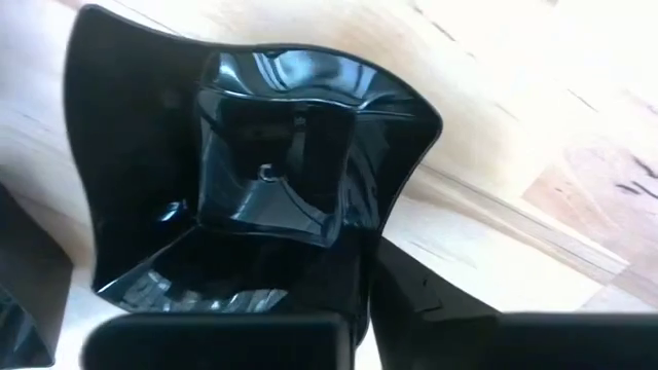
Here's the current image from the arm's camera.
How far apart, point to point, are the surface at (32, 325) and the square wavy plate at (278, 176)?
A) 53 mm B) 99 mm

B

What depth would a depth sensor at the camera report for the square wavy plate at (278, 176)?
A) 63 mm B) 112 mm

B

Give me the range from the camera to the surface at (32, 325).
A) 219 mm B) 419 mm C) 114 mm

C

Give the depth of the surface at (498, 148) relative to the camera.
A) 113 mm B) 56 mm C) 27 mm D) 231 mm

A

